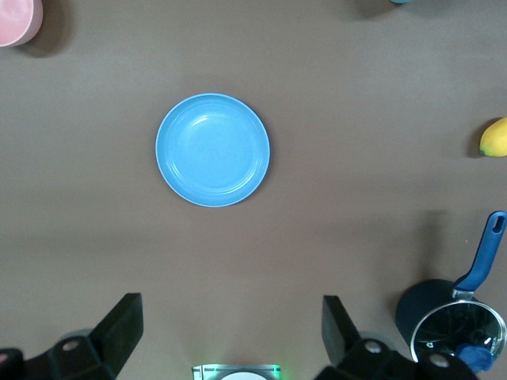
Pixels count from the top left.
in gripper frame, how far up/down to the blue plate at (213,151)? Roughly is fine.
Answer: 9 cm up
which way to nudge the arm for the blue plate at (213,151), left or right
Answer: left
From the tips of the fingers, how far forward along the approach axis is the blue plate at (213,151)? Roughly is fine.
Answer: 40 cm
